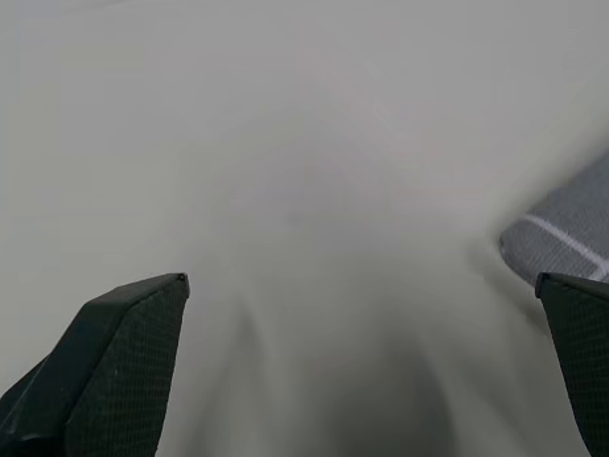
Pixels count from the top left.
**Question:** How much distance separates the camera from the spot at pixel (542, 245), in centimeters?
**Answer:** ~13.1 cm

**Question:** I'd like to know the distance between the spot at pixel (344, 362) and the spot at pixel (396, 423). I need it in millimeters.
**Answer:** ~19 mm

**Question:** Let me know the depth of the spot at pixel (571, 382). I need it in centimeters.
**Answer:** ~8.8 cm

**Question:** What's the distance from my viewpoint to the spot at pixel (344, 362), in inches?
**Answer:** ~5.1 in

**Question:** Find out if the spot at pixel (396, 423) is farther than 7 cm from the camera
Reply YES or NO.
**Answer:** YES

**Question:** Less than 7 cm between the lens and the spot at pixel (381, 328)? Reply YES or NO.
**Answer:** NO

